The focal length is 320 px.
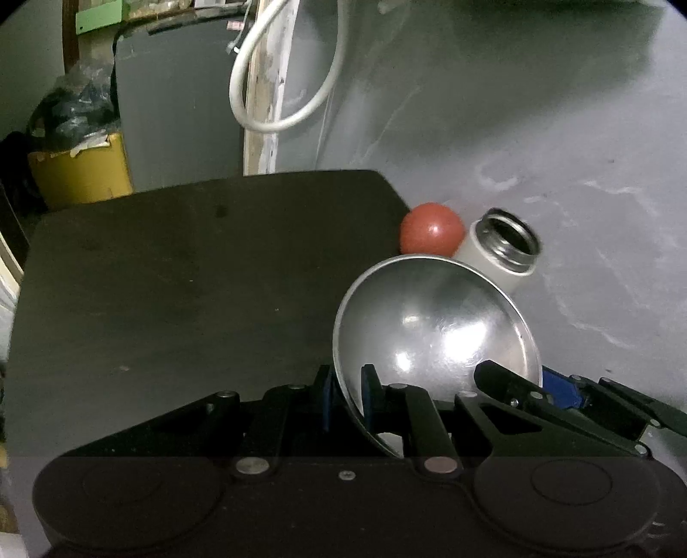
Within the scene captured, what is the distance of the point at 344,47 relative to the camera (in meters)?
0.375

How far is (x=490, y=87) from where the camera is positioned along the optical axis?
0.239 meters

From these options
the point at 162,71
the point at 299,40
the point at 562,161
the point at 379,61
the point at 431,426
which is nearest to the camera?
the point at 431,426

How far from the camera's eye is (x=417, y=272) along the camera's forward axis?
0.193m

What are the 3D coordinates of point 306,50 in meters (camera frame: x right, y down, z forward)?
(-0.070, -0.435, 0.445)

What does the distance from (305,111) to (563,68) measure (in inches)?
16.51

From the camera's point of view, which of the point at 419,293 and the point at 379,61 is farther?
the point at 379,61

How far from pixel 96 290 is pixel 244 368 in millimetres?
166

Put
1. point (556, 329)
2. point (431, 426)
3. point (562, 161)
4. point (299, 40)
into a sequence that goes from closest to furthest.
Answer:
point (431, 426)
point (562, 161)
point (556, 329)
point (299, 40)

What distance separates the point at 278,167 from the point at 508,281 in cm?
57.2

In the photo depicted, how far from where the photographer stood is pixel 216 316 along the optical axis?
0.817 feet

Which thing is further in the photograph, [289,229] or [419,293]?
[289,229]

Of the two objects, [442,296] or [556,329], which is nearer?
[442,296]

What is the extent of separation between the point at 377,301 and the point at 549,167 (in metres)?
0.191

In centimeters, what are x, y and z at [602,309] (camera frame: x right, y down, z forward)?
(20.4, 1.1, 19.6)

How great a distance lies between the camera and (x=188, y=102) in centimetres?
72.4

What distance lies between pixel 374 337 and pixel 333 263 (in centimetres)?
14.2

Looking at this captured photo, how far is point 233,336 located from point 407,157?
0.306m

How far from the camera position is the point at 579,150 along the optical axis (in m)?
0.183

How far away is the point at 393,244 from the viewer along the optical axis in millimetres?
348

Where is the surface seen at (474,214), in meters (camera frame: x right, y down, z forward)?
(0.134, -0.084, 0.309)

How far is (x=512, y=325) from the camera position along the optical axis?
0.187 meters

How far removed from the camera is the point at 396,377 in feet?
0.600
